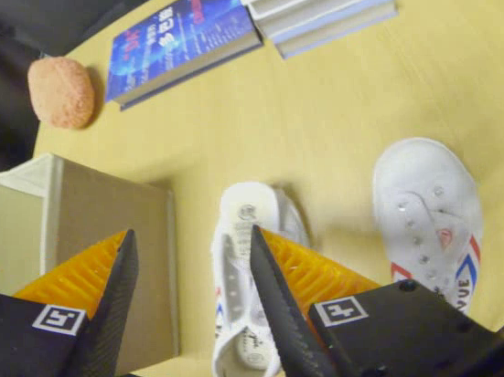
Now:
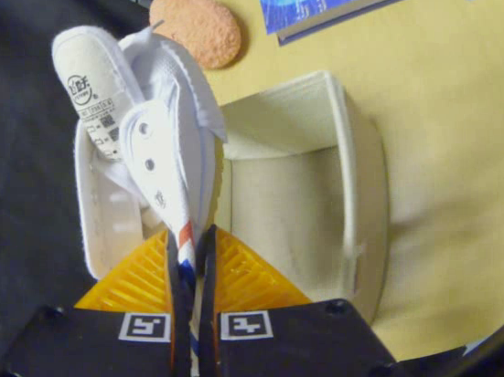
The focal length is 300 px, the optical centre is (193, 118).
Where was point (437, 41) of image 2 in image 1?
[237, 107]
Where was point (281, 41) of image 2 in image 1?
[121, 107]
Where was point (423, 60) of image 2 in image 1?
[219, 126]
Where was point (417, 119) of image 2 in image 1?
[203, 180]
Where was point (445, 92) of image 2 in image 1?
[232, 156]
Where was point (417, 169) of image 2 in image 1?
[199, 224]
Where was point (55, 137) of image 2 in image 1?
out of view
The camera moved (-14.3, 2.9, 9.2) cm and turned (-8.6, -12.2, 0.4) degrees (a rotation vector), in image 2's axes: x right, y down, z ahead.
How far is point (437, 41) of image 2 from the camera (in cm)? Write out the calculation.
In image 1: (237, 107)
Lens distortion: too large to triangulate
Depth ≈ 23.6 cm
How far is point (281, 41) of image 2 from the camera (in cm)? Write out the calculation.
In image 1: (121, 107)
Lens distortion: too large to triangulate
Depth ≈ 40.5 cm
